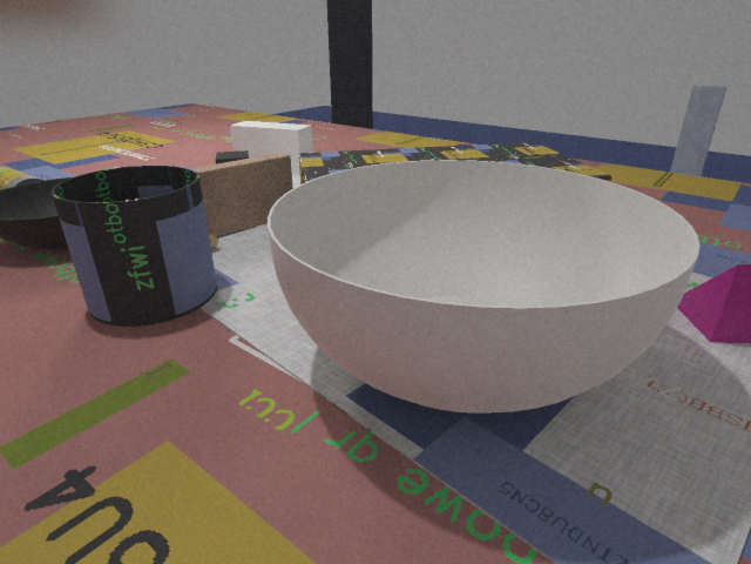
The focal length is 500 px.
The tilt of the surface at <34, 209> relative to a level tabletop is 50°.
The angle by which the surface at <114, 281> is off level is 90°.
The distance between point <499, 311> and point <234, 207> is 13.7 in.
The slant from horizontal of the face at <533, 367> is 78°.
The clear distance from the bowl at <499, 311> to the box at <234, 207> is 6.4 in.
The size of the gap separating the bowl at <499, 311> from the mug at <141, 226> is 2.9 in.
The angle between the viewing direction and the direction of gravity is 63°.
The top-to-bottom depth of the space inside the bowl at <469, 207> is 3.2 in.
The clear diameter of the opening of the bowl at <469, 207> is 7.9 in.
